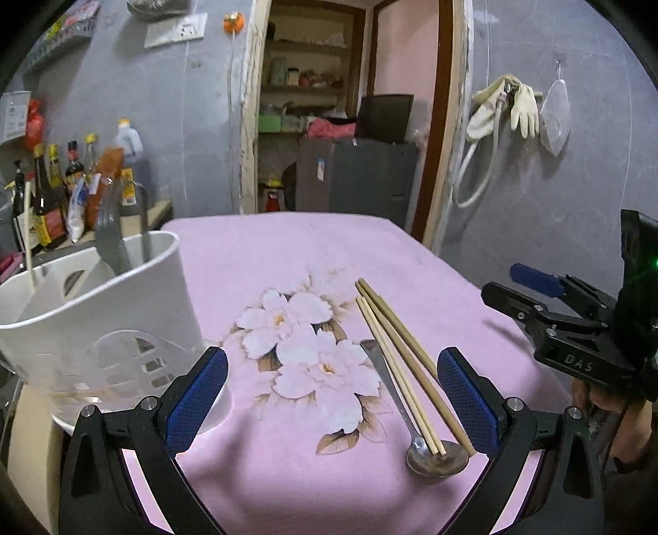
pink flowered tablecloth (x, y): (x=288, y=255)
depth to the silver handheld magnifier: Silver handheld magnifier not visible.
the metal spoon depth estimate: 5 in.
